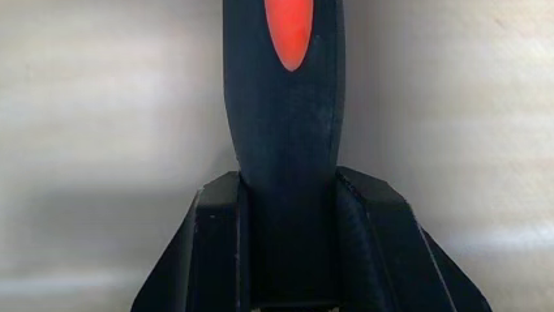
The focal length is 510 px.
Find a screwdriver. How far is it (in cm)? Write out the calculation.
Pixel: (280, 48)
Opposite edges: (240, 162), (335, 161)
Apparent span = sqrt((335 - 240)^2 + (162 - 161)^2) = 95 px
Actual span ≈ 1.7 cm
Distance = focal length * actual span / apparent span = 510 * 1.7 / 95 = 9.1 cm
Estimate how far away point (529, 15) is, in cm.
12.2
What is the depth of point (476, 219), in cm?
10.6
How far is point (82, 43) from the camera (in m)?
0.119
